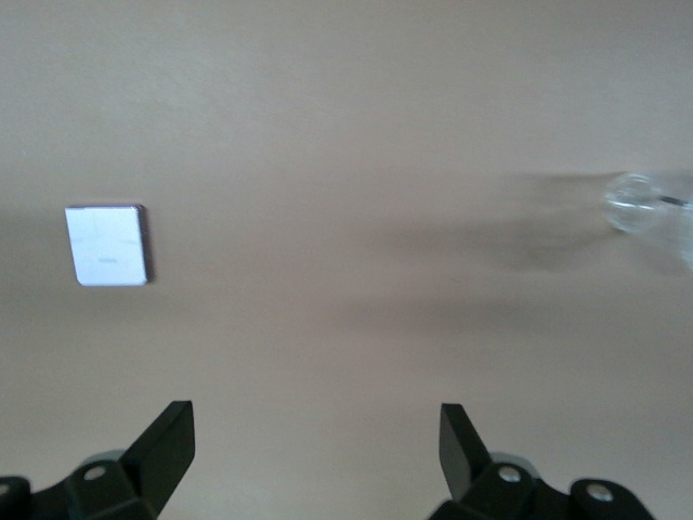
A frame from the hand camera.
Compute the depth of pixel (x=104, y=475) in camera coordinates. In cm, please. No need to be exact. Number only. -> 11
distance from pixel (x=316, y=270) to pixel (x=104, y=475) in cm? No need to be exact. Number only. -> 36
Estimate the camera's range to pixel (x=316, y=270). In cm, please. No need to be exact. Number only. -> 46
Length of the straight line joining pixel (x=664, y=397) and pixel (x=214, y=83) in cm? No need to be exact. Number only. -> 62
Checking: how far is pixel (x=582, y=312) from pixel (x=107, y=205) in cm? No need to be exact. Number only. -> 53
